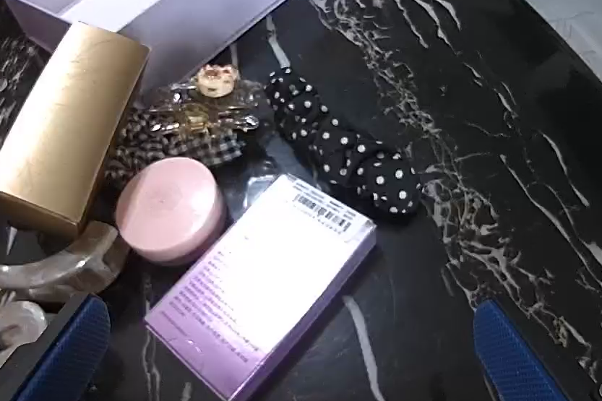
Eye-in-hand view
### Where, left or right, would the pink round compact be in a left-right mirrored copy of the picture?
Right

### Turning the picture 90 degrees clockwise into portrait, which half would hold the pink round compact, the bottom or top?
Top

